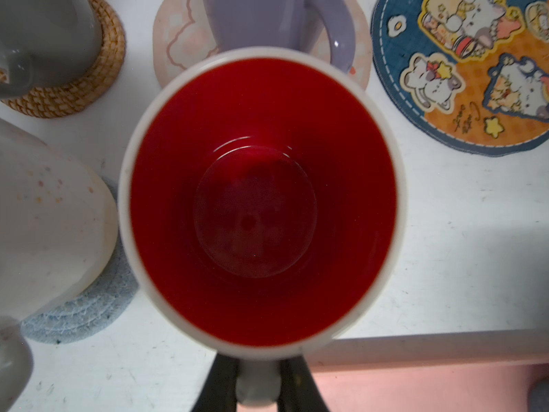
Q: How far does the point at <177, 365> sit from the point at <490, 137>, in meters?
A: Roughly 0.282 m.
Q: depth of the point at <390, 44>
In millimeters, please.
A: I'd estimate 198 mm.
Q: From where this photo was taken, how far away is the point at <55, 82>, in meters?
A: 0.154 m, roughly.
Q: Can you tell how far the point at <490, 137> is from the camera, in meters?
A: The camera is 0.196 m from the point at <490, 137>.
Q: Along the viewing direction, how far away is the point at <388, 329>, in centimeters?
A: It's roughly 16.9 cm from the lens.
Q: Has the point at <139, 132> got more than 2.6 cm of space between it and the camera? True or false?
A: True
